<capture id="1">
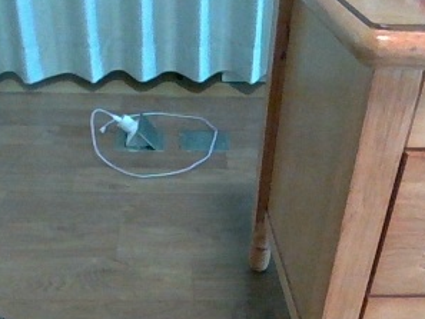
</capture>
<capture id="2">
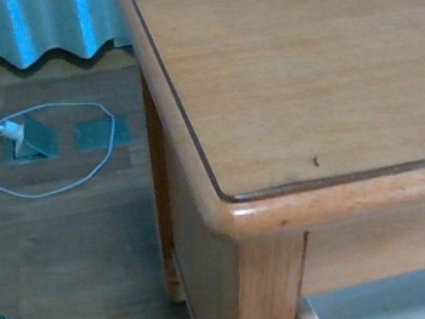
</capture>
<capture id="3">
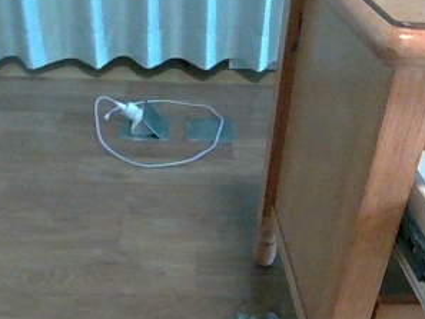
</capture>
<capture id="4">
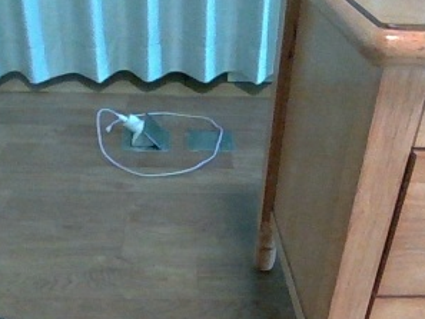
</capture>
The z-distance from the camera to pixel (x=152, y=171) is 1.29 m.
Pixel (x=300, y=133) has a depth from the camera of 0.70 m.
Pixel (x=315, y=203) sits 0.61 m from the camera.
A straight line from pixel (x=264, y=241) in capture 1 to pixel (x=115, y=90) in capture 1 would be 0.93 m long.
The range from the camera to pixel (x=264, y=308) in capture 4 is 0.90 m.
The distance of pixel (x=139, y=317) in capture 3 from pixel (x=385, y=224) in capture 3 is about 0.49 m.
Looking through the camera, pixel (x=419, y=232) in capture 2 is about 0.33 m away.
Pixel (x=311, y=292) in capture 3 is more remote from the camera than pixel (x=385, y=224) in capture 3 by 0.16 m.
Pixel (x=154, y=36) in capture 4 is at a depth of 1.66 m.
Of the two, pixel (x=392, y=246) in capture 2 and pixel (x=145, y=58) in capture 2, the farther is pixel (x=145, y=58) in capture 2.
